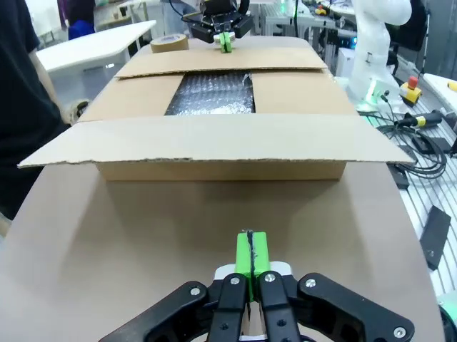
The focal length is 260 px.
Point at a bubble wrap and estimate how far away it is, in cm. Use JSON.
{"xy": [215, 92], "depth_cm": 33.4}
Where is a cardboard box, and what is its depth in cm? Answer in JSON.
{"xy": [305, 130], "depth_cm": 22.6}
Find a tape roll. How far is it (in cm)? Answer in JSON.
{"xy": [176, 42], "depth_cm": 71.3}
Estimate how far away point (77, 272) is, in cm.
26.0
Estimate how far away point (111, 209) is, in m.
0.33
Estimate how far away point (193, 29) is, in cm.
45.3
